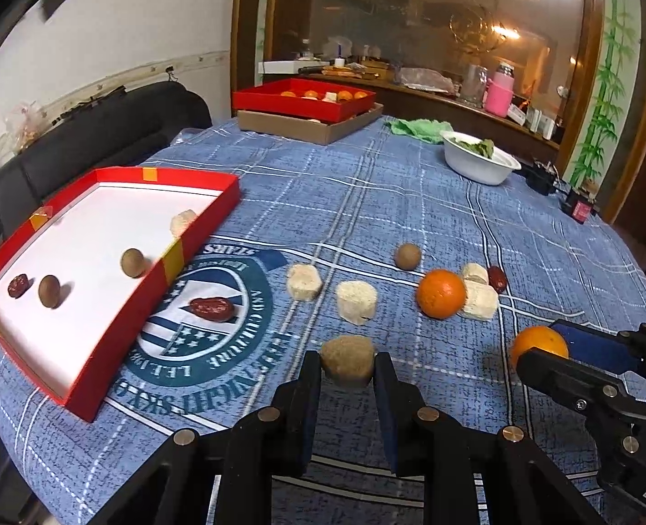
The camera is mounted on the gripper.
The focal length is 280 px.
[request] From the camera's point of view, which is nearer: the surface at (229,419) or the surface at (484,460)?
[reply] the surface at (484,460)
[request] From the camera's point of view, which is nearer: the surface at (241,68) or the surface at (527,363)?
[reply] the surface at (527,363)
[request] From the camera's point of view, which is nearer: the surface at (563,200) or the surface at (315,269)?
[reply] the surface at (315,269)
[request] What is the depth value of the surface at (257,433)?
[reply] 66 mm
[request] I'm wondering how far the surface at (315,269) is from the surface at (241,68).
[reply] 1465 mm
